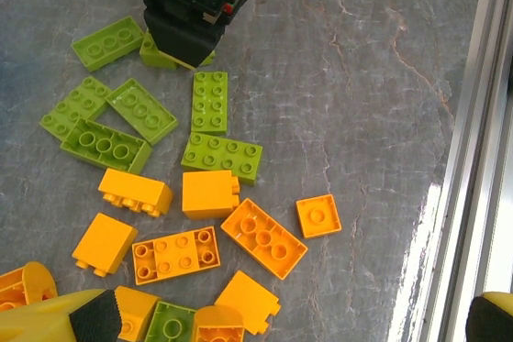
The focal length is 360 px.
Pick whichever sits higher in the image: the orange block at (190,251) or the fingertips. The orange block at (190,251) is higher in the image.
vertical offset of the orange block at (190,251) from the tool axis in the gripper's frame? The gripper should go 0.103 m down.
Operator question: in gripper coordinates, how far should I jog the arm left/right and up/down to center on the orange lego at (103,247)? Go 0.148 m left and 0.100 m down.
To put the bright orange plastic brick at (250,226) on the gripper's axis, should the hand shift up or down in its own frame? Shift down.
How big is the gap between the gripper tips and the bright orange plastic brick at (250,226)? Something like 0.198 m.
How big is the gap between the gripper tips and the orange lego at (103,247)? Something like 0.236 m.
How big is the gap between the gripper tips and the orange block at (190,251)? Something like 0.201 m.
